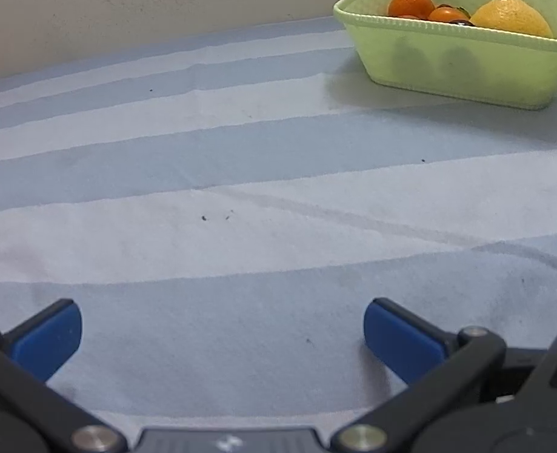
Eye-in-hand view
Quick one: how much further out is the green basket @ (460, 67) than the surface at (457, 213)? Report lengths in cm. Round it. about 5 cm
Quick one: how much further out is the surface at (180, 4) than the tangerine @ (410, 3)? Report lengths in cm. Round it. about 12 cm
What depth does the camera see the surface at (226, 208) at? Report lengths in cm. Round it. about 22 cm
Quick one: depth of the large yellow citrus @ (512, 18)? Report lengths in cm. Round it. about 24 cm
Give me the range from the camera to the surface at (84, 132). Report lengths in cm. Round it. about 30 cm
What is the true 3D distance from the green basket @ (460, 67) to the large yellow citrus @ (512, 18)? Report lengths in cm. Round it. about 5 cm
Taking the surface at (15, 422) as the closer one, how much farther is the surface at (371, 147)? Report lengths in cm. Round it. about 19 cm
